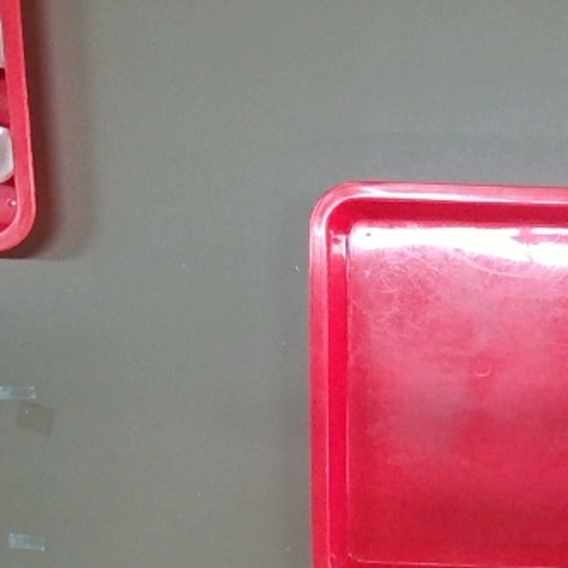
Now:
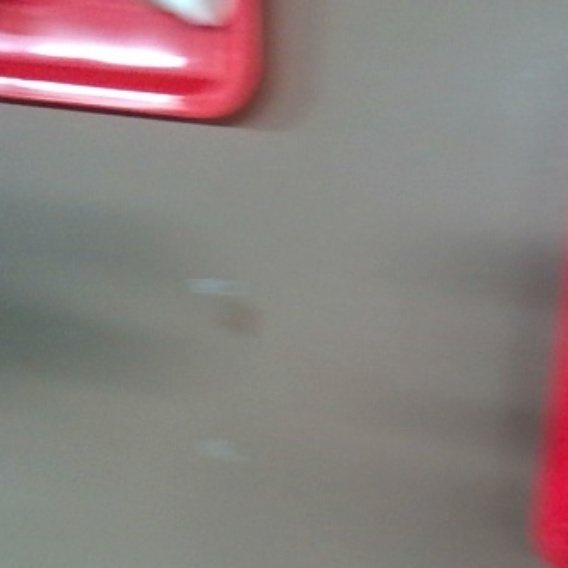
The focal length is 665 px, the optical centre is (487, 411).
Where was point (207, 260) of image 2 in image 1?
[4, 371]
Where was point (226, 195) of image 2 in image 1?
[19, 314]
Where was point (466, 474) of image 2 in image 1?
[254, 529]
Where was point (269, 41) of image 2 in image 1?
[51, 191]
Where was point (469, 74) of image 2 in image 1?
[218, 209]
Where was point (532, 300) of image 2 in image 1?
[289, 374]
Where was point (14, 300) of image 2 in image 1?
out of view
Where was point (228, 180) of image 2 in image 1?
[20, 301]
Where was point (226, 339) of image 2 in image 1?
[25, 438]
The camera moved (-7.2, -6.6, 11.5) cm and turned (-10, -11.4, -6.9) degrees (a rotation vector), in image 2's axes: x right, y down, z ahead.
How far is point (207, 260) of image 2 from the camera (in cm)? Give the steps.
Same point in image 1: (4, 371)
Lens distortion: too large to triangulate
Estimated depth ≈ 47.9 cm
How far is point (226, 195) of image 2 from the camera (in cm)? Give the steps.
Same point in image 1: (19, 314)
Lens distortion: too large to triangulate
Estimated depth ≈ 45.8 cm
